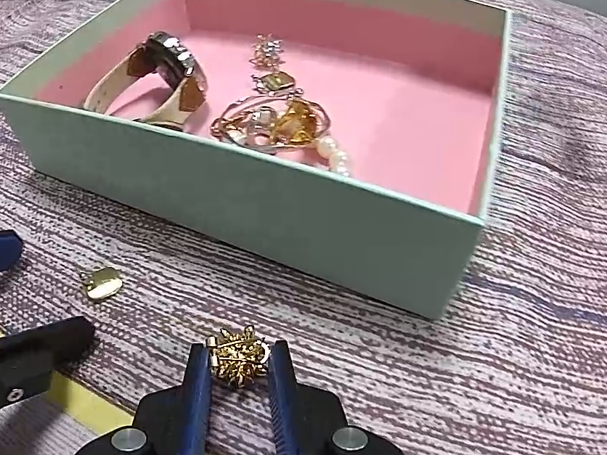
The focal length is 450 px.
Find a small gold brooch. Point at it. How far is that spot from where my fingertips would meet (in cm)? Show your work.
Where the fingertips would meet: at (246, 363), depth ≈ 12.9 cm
Small gold brooch: at (240, 355), depth ≈ 12.5 cm
Forward = object depth - fingertip depth = 12.5 - 12.9 = -0.4 cm
Right of the fingertips ≈ -0.2 cm
Down from the fingertips ≈ -0.3 cm
Straight-line distance = √(forward² + right² + down²) = √((-0.4)² + (-0.2)² + (-0.3)²) = 0.5 cm
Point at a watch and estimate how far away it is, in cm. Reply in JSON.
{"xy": [163, 54], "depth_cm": 19.4}
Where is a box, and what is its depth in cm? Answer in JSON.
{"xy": [406, 67], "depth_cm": 21.5}
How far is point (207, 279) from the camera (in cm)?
15.3
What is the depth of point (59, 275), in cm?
16.2
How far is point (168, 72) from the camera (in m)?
0.204
